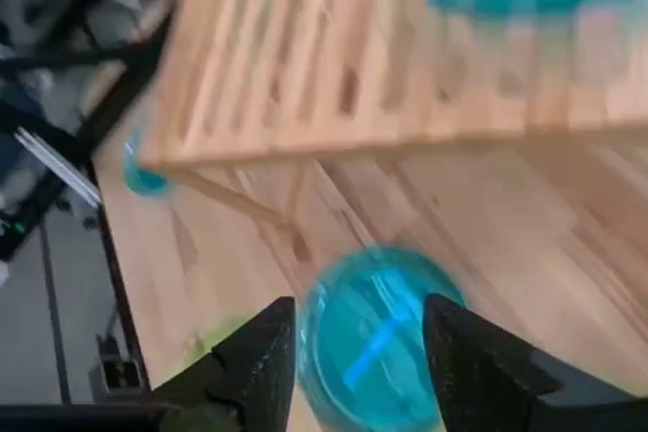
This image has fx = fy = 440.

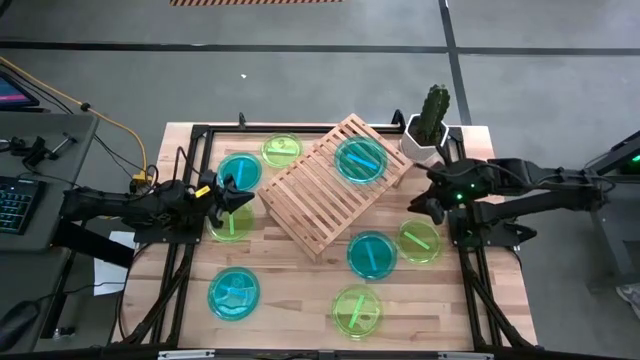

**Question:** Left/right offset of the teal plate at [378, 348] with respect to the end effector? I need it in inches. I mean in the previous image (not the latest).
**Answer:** 1.4 inches to the right, roughly.

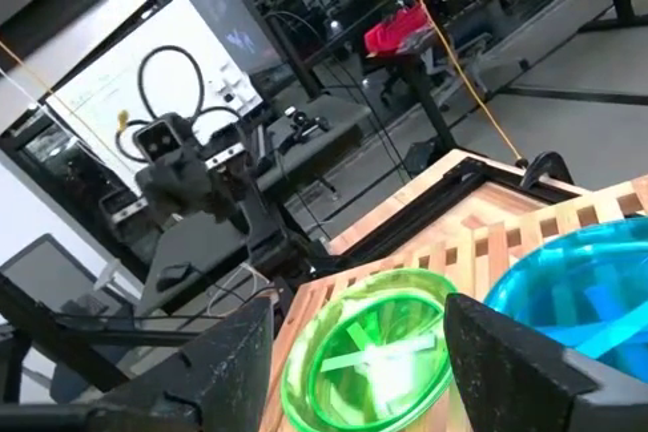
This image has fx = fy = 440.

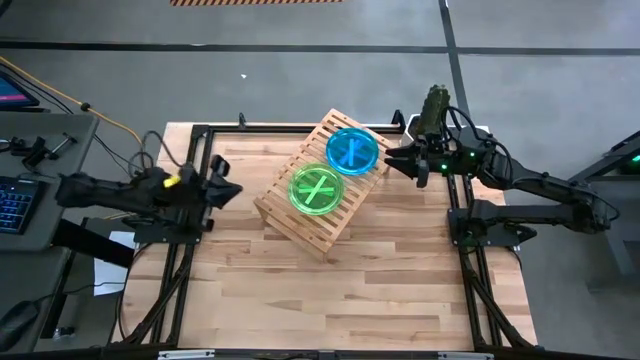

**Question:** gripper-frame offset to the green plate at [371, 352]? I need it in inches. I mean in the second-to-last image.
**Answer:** To get to the green plate at [371, 352]: 1.2 inches to the right, 5.9 inches down and 7.8 inches forward.

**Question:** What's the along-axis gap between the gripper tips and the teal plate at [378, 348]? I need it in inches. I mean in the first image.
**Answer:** 8.1 inches ahead.

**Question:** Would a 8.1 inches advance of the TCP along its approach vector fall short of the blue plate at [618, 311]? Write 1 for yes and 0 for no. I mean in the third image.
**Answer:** 0

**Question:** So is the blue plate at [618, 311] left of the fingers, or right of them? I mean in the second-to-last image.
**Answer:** Right, as far as I can tell.

